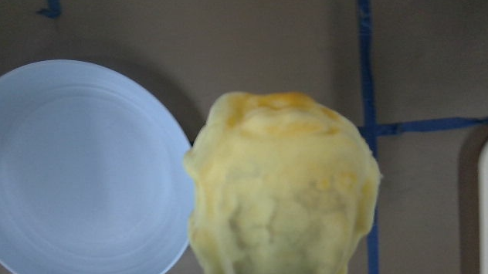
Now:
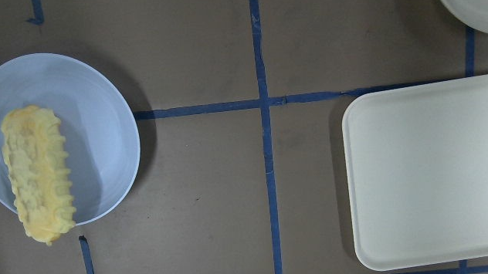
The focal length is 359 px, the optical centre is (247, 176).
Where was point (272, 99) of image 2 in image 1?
[383, 126]
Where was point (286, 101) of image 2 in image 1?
[401, 130]
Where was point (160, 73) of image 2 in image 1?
[227, 90]
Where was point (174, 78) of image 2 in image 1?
hidden
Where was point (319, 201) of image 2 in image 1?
[436, 264]
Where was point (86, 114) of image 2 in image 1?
[122, 145]
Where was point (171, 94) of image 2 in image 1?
hidden
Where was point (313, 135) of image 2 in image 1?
[435, 176]
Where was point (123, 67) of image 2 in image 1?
[174, 80]
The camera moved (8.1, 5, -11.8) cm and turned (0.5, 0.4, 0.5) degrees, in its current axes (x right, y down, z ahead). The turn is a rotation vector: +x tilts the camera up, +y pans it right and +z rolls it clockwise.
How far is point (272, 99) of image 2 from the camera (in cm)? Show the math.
In image 1: (383, 126)
Lens distortion: small
With the camera's turn undone = (383, 126) rotated by (-0.5, -0.4, -0.5) degrees = (380, 128)
Parallax in x = 380 - 272 = 108 px
Pixels from centre = 380 - 247 = 133 px
Depth = (focal length * move right - pixels from centre * move ahead) / parallax = (359 * 8.1 - 133 * (-11.8)) / 108 = (2907.9 - (-1569.4)) / 108 = 4477.3 / 108 = 41.5 cm
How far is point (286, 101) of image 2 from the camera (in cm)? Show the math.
In image 1: (401, 130)
Lens distortion: small
With the camera's turn undone = (401, 130) rotated by (-0.5, -0.4, -0.5) degrees = (397, 132)
Parallax in x = 397 - 286 = 111 px
Pixels from centre = 397 - 247 = 150 px
Depth = (focal length * move right - pixels from centre * move ahead) / parallax = (359 * 8.1 - 150 * (-11.8)) / 111 = (2907.9 - (-1770)) / 111 = 4677.9 / 111 = 42.1 cm
